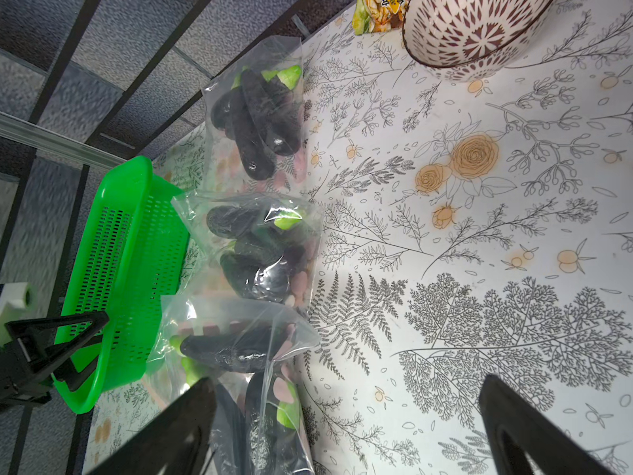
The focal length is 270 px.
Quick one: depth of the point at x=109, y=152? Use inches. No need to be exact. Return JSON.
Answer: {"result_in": 31}
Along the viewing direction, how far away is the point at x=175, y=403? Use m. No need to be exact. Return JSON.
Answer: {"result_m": 0.08}
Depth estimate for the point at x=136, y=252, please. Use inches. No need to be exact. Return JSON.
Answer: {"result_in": 17}
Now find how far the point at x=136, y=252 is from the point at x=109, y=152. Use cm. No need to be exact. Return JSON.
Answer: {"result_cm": 49}
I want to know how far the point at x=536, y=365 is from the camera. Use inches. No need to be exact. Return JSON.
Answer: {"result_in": 7}
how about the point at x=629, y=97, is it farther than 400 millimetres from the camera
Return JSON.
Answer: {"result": false}
